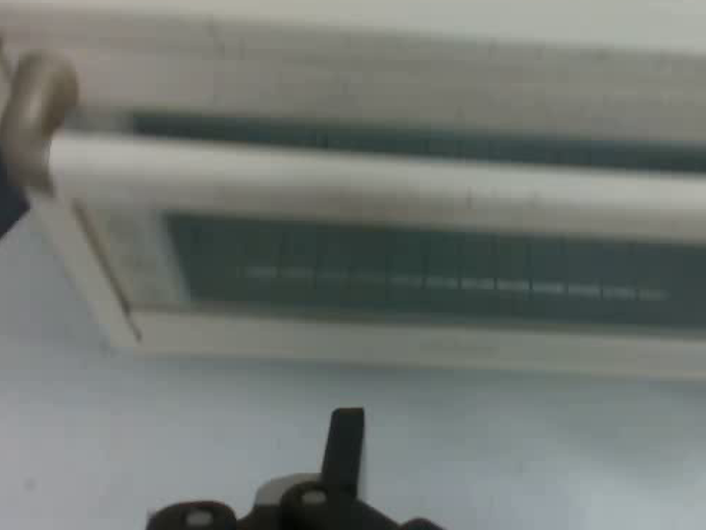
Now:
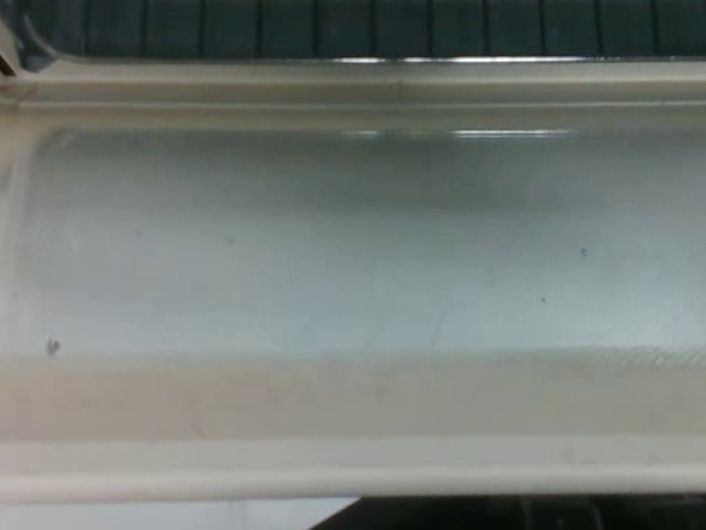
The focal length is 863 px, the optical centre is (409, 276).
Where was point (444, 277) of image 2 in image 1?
[427, 475]
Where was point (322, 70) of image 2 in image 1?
[353, 332]
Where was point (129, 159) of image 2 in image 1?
[216, 382]
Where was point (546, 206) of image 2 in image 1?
[499, 428]
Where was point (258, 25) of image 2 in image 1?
[311, 297]
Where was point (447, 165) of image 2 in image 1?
[432, 395]
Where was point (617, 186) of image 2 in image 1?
[548, 417]
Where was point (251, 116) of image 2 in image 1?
[301, 356]
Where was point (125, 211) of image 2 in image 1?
[210, 418]
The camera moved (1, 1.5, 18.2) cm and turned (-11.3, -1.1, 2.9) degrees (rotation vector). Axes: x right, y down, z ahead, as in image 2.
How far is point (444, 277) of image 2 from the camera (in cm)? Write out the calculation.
In image 1: (427, 475)
Lens distortion: small
With the camera's turn undone = (427, 475) rotated by (11.3, 1.1, -2.9) degrees = (449, 300)
Shift in y = 300 − 277 = 23 px
Pixels from centre = 300 − 276 = 24 px
Depth = (focal length × move down − pixels from centre × move ahead) ÷ shift = (863 × 1.5 − 24 × 18.2) ÷ 23 = (1294.5 − 436.8) ÷ 23 = 857.7 ÷ 23 = 37.3 cm
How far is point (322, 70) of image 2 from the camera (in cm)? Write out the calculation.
In image 1: (353, 332)
Lens distortion: small
With the camera's turn undone = (353, 332) rotated by (11.3, 1.1, -2.9) degrees = (368, 164)
Shift in y = 164 − 70 = 94 px
Pixels from centre = 164 − 276 = -112 px
Depth = (focal length × move down − pixels from centre × move ahead) ÷ shift = (863 × 1.5 − (-112) × 18.2) ÷ 94 = (1294.5 − (-2038.4)) ÷ 94 = 3332.9 ÷ 94 = 35.5 cm
